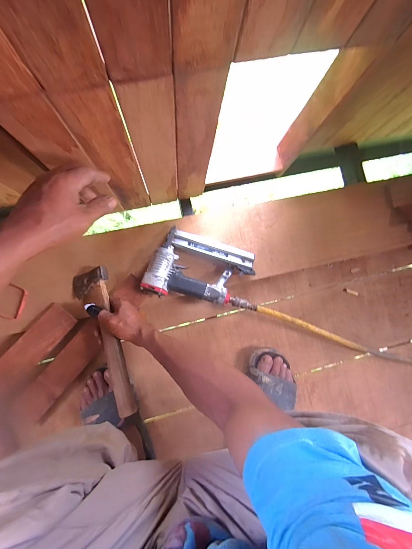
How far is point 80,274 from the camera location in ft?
1.917

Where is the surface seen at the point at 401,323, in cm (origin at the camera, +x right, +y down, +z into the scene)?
(51.2, 12.9, 65.6)

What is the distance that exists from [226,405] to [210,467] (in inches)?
6.11

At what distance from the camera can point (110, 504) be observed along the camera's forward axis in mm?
297

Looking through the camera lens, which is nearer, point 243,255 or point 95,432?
point 95,432

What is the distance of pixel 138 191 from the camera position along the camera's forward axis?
54.3cm

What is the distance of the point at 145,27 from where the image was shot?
21.6 cm

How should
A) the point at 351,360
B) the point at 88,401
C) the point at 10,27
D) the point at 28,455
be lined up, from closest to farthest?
the point at 10,27 → the point at 28,455 → the point at 88,401 → the point at 351,360

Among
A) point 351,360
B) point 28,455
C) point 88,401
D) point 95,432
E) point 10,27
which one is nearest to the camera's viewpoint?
point 10,27

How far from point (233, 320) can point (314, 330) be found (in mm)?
193

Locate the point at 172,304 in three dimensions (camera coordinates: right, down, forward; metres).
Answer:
(-0.081, 0.071, 0.604)

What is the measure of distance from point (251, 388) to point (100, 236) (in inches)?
18.33

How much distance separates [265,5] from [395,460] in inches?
16.75

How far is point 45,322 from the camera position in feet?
1.812

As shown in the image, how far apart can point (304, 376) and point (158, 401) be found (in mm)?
361

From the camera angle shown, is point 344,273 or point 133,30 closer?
point 133,30

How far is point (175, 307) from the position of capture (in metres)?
0.604

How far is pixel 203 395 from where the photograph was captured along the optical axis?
38.0cm

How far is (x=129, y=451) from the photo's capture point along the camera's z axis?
450 mm

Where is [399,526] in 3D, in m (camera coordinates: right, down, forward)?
(0.123, 0.161, 0.159)

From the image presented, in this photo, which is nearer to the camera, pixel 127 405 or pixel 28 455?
pixel 28 455

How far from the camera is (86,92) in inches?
10.55

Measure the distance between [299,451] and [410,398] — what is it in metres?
0.626
